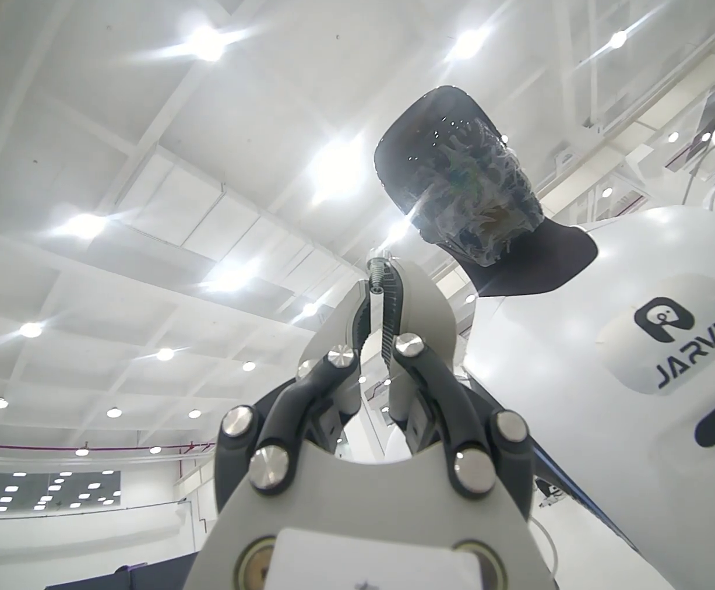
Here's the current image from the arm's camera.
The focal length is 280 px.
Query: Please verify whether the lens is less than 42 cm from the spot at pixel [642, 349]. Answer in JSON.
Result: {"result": true}
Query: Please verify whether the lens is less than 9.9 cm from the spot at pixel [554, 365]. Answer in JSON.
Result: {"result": false}
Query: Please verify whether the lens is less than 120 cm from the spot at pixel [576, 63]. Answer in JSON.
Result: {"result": false}
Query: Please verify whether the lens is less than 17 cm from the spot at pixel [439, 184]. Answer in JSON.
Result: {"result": false}
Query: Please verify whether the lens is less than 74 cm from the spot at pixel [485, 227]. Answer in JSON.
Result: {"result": true}
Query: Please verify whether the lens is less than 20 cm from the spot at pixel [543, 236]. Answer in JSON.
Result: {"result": false}
